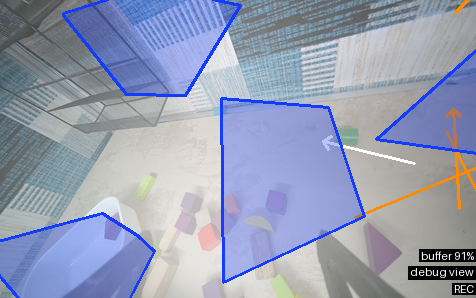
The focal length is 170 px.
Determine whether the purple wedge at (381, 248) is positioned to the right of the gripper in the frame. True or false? True
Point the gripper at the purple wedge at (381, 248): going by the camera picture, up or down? Down
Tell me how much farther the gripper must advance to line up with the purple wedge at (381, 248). 7.5 cm
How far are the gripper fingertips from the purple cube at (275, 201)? 20.7 cm
